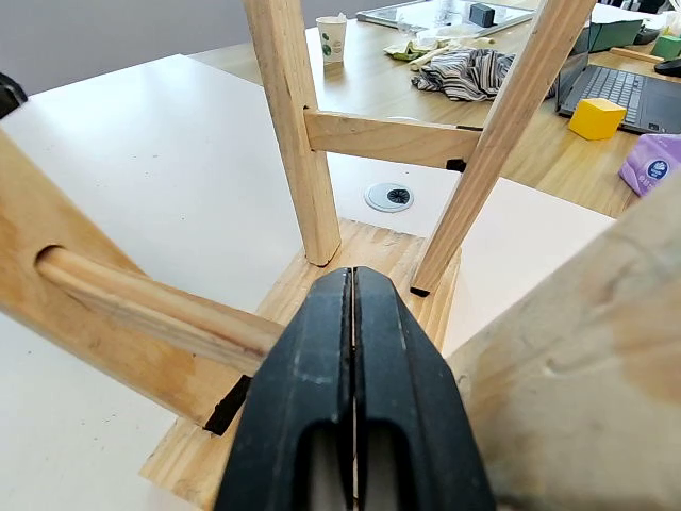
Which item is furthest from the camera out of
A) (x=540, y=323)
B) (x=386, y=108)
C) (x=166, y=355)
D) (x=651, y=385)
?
(x=386, y=108)

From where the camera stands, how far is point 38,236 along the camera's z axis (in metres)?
0.118

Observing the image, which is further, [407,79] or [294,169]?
[407,79]

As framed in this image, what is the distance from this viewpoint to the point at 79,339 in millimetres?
131

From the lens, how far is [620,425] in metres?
0.055

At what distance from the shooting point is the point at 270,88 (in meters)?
0.176

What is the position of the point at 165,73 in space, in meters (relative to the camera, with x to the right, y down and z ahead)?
(-0.349, -0.363, 0.615)

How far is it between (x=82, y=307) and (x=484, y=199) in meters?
0.201

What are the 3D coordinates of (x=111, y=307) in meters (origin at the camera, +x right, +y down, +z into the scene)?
(-0.086, 0.015, 0.117)

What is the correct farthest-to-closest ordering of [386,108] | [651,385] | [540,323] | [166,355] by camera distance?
[386,108]
[166,355]
[540,323]
[651,385]

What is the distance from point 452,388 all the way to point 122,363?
0.148 metres

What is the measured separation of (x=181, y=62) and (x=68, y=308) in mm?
719

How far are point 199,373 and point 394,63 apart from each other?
2.344 feet

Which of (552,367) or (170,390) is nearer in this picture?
(552,367)

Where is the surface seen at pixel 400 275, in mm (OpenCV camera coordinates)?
(43, 8, 263)

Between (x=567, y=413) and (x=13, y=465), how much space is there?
0.918 feet

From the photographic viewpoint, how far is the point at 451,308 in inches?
9.69

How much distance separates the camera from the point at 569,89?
0.535m

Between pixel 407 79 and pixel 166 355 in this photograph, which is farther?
pixel 407 79

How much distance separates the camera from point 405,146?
0.181 metres

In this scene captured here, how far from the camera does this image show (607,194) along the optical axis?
358mm

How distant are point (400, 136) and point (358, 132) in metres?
0.025

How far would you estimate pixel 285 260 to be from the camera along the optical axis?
0.286 metres
